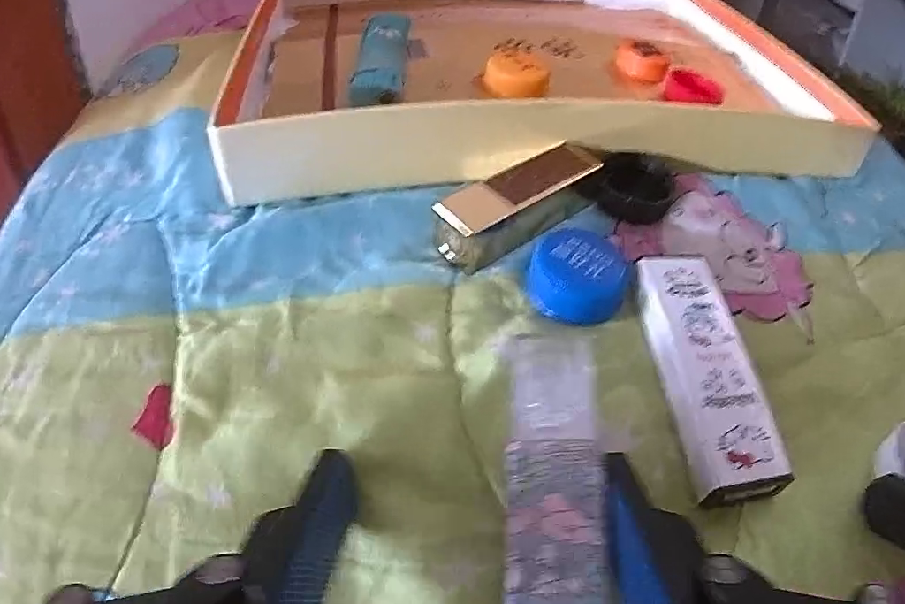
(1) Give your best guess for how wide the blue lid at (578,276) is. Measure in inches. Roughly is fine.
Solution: Around 1 inch.
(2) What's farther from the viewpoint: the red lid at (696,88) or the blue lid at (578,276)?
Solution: The red lid.
